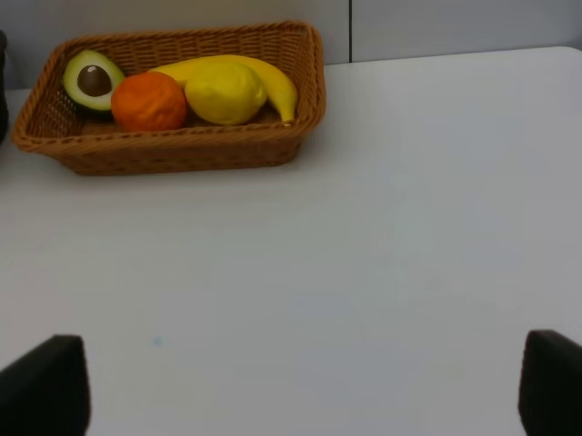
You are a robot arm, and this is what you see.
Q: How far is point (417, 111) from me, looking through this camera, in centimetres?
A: 59.7 centimetres
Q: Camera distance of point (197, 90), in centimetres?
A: 54.5 centimetres
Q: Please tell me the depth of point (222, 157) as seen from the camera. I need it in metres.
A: 0.532 metres
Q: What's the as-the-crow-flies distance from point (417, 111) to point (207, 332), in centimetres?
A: 33.5 centimetres
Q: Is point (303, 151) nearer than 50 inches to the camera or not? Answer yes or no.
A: yes
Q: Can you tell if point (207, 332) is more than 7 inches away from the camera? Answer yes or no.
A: yes
